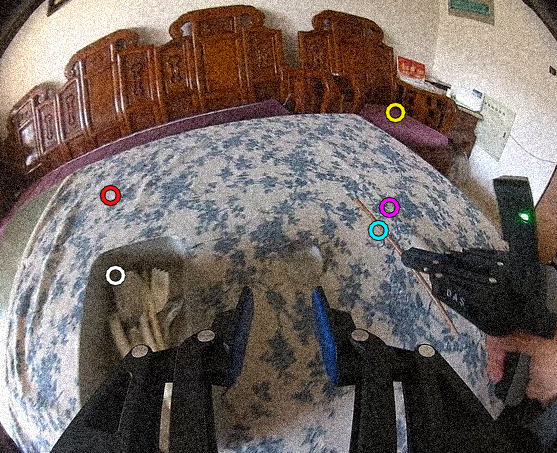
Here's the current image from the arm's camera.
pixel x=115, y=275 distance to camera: 207 mm
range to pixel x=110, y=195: 363 mm
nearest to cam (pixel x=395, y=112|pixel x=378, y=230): Pixel x=378, y=230
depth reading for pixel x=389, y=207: 322 mm
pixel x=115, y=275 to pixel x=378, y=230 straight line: 343 mm
